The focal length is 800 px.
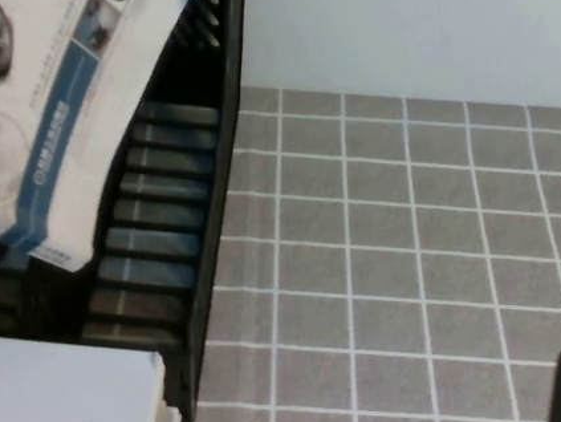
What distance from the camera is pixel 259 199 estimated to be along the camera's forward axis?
22.12 inches

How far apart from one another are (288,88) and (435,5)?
131 mm

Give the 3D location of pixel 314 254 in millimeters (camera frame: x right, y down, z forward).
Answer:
(23, 29, 538)

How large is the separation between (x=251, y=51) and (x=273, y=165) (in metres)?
0.089

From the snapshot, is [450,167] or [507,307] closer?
[507,307]

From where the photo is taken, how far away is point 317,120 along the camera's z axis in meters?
0.612

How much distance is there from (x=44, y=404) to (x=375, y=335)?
0.222m

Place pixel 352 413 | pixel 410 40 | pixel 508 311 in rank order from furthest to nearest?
pixel 410 40 > pixel 508 311 > pixel 352 413

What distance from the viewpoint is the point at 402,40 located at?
0.587 meters

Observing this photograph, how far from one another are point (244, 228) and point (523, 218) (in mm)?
199

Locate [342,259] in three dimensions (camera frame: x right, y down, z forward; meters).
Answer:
(0.042, 0.032, 0.537)

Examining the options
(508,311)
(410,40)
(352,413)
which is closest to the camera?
(352,413)

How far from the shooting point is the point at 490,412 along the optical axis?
48.1cm

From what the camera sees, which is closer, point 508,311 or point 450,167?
point 508,311

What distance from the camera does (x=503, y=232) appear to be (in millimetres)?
562

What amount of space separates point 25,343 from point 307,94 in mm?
328

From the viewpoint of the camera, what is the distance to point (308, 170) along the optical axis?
0.581 m

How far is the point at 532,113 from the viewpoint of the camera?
634mm

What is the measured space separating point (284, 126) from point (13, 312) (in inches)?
9.23

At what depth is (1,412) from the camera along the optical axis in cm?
35.0

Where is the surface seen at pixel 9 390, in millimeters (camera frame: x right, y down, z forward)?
(-117, 78, 355)

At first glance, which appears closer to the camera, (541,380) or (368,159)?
(541,380)

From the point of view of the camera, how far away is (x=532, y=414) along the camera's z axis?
48.2cm
